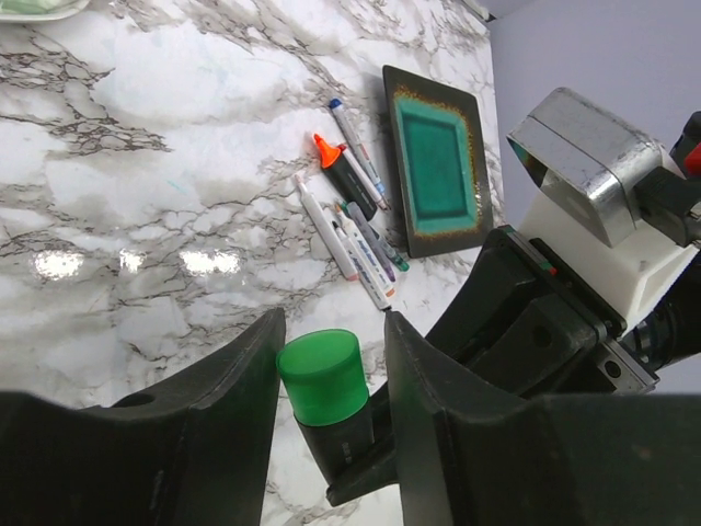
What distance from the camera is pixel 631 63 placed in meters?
0.625

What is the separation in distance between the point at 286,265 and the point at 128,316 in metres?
0.130

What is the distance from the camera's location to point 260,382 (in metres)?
0.104

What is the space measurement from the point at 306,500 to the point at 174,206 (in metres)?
0.256

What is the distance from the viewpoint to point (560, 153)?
0.127 m

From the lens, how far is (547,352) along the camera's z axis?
5.72 inches

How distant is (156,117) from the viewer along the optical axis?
0.289 metres

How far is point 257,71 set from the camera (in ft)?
1.162

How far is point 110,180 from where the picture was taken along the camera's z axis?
0.866 feet

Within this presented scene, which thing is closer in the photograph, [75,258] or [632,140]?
[632,140]

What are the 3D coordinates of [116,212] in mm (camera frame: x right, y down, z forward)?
(-147, -35, 265)

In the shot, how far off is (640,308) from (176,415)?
153mm

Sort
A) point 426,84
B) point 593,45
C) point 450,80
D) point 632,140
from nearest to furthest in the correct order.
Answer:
point 632,140
point 426,84
point 450,80
point 593,45

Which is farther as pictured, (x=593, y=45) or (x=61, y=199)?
(x=593, y=45)

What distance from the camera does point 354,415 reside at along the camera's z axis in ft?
0.492

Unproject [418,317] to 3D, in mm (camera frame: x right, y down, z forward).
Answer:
(75, 56, 495)

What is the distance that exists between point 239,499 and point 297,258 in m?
0.290

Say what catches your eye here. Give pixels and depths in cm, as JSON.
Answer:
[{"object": "orange-tipped highlighter", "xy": [337, 173], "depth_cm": 39.6}]
